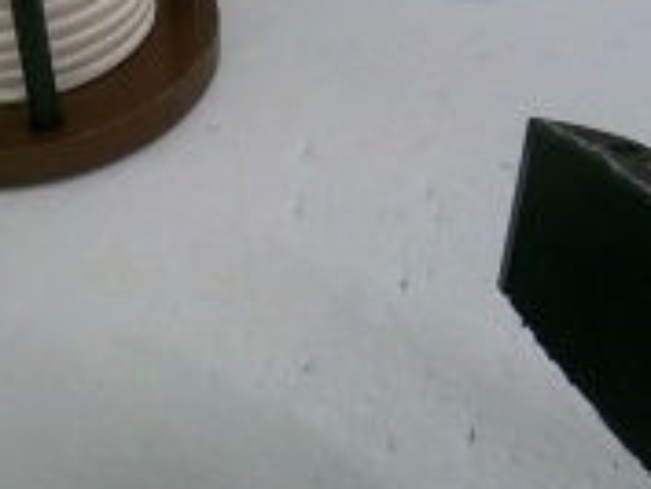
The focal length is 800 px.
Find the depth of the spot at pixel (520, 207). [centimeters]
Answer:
Looks like 10.7 cm.
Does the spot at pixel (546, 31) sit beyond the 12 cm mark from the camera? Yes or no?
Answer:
Yes
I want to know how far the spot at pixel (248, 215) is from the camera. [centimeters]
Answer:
Roughly 17.1 cm.
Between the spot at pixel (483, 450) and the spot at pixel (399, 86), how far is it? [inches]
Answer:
About 4.0 in, straight-line.
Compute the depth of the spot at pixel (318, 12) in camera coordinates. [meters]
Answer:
Close to 0.231 m.
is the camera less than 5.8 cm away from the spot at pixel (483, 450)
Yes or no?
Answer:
No
